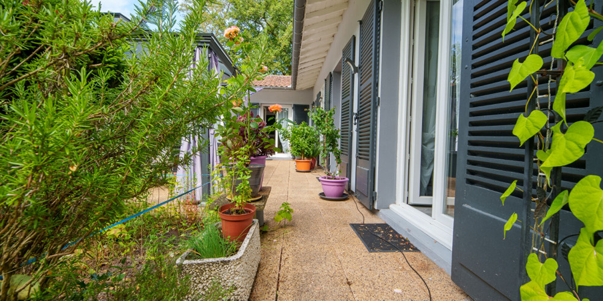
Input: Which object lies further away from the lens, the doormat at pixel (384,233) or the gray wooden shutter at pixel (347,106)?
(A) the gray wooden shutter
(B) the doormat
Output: A
